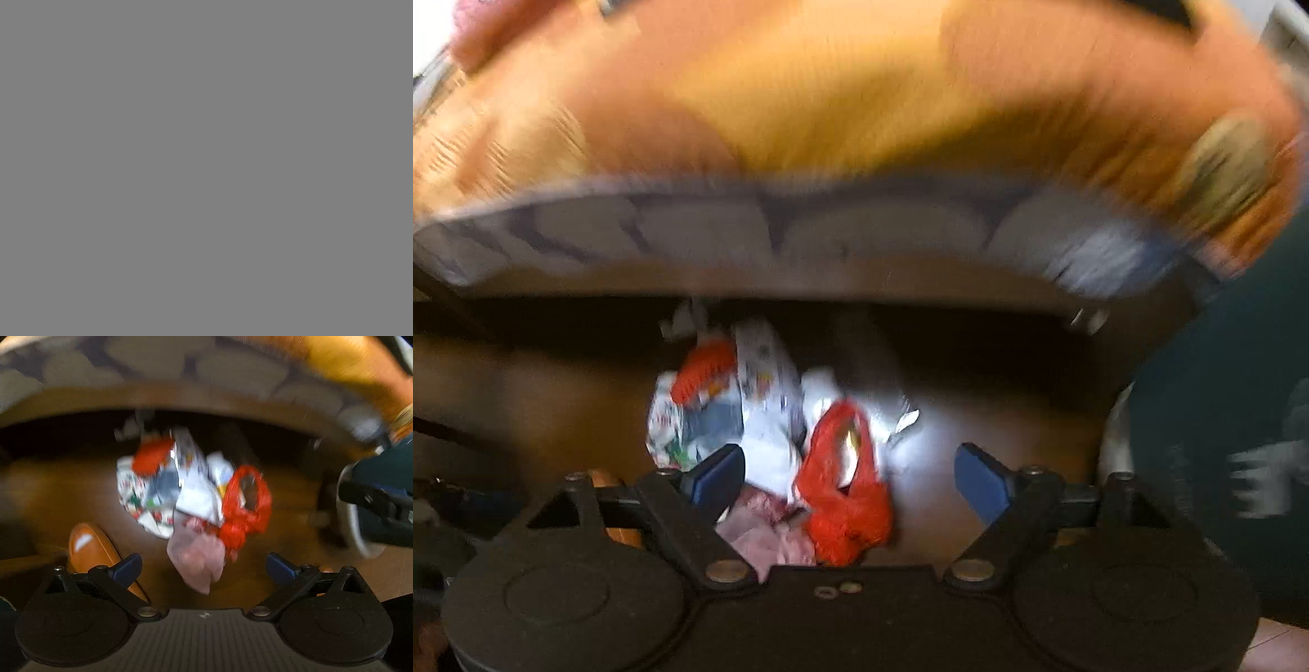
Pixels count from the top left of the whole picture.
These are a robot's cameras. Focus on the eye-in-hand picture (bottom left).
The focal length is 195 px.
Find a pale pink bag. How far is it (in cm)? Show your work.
Pixel: (199, 558)
Endpoints: (166, 549), (222, 569)
Size in pixels = √((222 - 166)² + (569 - 549)²) = 59 px
Actual size ≈ 12.4 cm
Depth = focal length × actual size / size in pixels = 195 × 12.4 / 59 = 41.0 cm
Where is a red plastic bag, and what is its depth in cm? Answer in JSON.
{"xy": [245, 504], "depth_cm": 40.5}
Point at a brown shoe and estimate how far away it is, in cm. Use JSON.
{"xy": [90, 551], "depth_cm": 34.9}
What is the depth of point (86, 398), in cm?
22.3
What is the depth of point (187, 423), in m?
0.453
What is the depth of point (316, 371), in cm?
15.2
